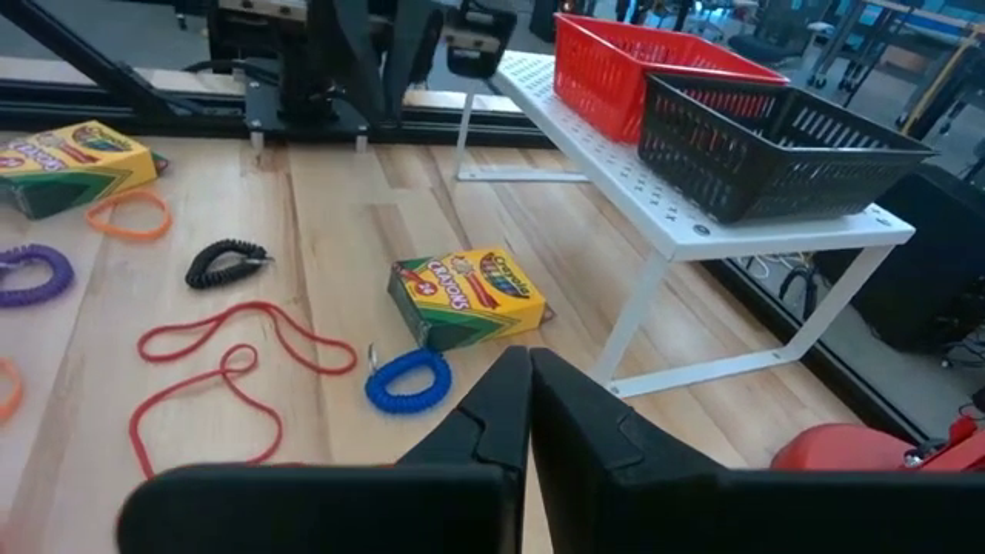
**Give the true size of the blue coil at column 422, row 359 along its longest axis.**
54 millimetres

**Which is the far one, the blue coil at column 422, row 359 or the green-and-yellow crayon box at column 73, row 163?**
The green-and-yellow crayon box

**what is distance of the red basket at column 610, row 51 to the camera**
325 millimetres

